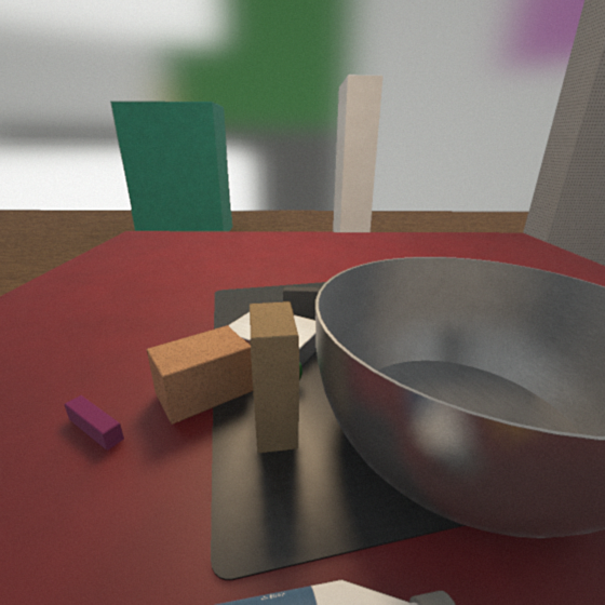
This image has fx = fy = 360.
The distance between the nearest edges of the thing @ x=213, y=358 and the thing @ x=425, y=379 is 6.2 centimeters.
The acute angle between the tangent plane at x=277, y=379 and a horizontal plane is 90°.
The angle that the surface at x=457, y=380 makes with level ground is 0°.
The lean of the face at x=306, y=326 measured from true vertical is 90°.
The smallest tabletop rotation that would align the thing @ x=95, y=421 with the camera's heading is 56°.
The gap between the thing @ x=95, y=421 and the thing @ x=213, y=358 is 3.4 centimeters.
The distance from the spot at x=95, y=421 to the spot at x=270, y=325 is 15.7 centimeters.
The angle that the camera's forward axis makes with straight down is 66°.
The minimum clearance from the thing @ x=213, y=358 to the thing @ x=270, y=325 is 1.9 centimeters.
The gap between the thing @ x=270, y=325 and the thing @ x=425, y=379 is 1.3 centimeters.
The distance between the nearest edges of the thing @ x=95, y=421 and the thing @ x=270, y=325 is 10.1 centimeters.
